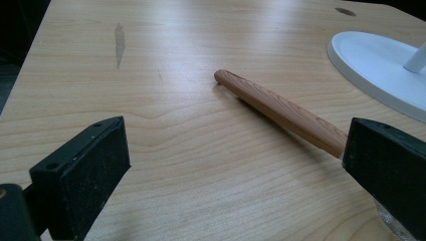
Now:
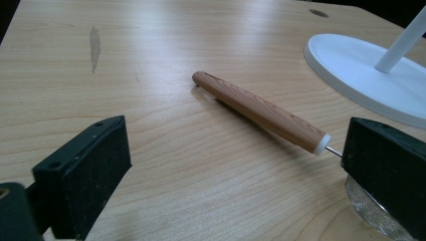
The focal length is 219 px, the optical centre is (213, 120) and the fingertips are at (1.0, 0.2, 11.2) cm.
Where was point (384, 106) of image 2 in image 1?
[419, 111]
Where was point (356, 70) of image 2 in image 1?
[384, 71]
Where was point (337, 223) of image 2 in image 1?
[363, 233]
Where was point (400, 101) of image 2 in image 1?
out of view
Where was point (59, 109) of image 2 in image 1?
[85, 103]
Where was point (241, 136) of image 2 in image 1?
[263, 136]
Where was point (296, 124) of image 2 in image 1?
[322, 126]
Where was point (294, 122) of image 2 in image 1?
[320, 124]
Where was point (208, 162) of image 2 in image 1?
[229, 161]
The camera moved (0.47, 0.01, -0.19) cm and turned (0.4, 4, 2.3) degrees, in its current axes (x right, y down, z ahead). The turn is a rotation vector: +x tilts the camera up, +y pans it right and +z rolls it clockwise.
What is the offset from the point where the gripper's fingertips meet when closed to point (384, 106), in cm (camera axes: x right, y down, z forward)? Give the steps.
Same point in image 1: (419, 111)
Lens distortion: small
Corrected for the turn = (419, 111) rotated by (-0.4, -4, -2.3) degrees = (391, 106)
Parallax in x = 391 - 384 = 7 px, too small to triangulate
Depth by eye ≈ 22.8 cm
Right of the camera ≈ 18.0 cm
Down from the camera ≈ -1.4 cm
Offset = (right, down, depth) - fingertips = (18.0, -1.4, 22.8) - (1.0, 0.2, 11.2) = (17.0, -1.6, 11.6) cm
Between the fingers? no
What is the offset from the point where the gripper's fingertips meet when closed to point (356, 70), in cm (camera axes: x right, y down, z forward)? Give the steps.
Same point in image 1: (384, 71)
Lens distortion: small
Corrected for the turn = (384, 71) rotated by (-0.4, -4, -2.3) degrees = (358, 69)
Parallax in x = 358 - 356 = 2 px, too small to triangulate
Depth by eye ≈ 27.9 cm
Right of the camera ≈ 18.4 cm
Down from the camera ≈ -6.4 cm
Offset = (right, down, depth) - fingertips = (18.4, -6.4, 27.9) - (1.0, 0.2, 11.2) = (17.4, -6.6, 16.7) cm
Between the fingers? no
